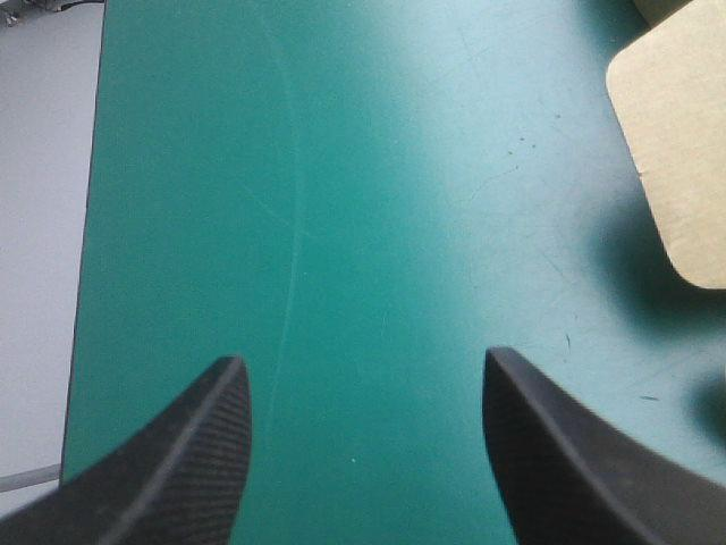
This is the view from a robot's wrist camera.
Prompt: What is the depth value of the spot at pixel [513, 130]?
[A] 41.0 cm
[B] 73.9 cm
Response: A

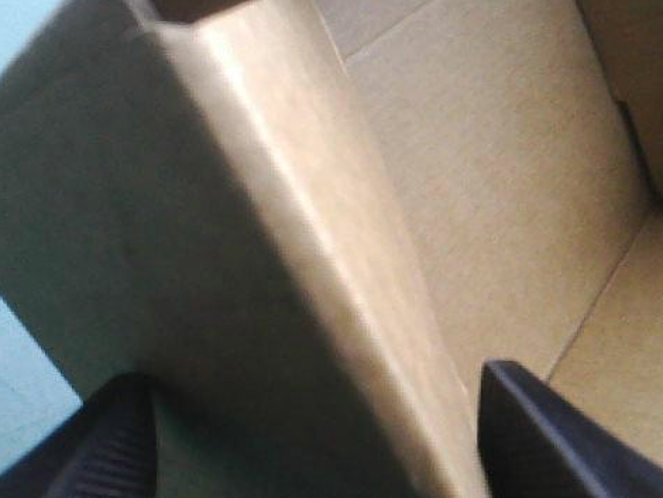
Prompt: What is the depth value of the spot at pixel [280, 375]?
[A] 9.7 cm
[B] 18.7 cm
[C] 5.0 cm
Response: A

